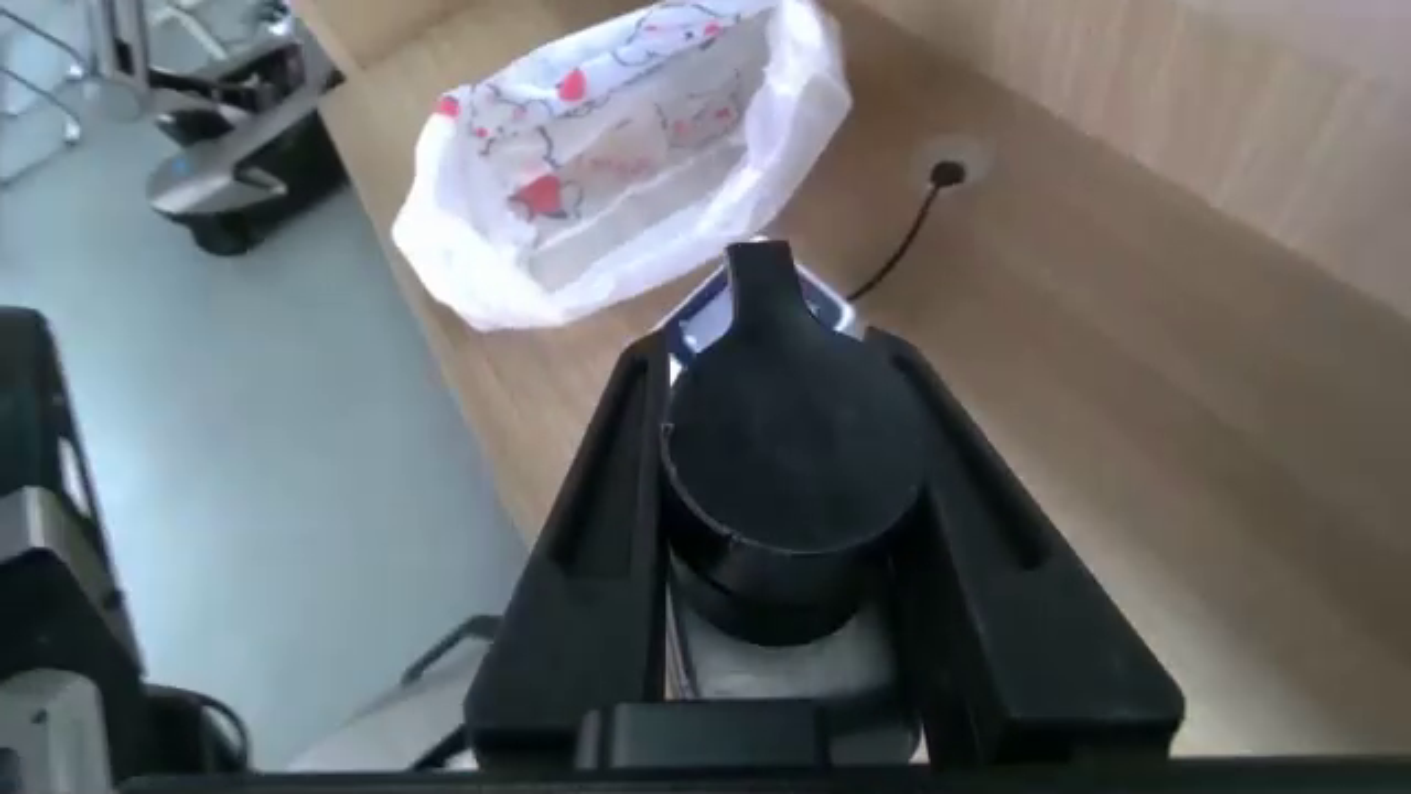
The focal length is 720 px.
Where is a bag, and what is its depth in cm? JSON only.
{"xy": [609, 162], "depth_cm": 60.0}
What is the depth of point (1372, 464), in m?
0.36
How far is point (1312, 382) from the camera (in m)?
0.39
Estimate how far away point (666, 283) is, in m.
0.54
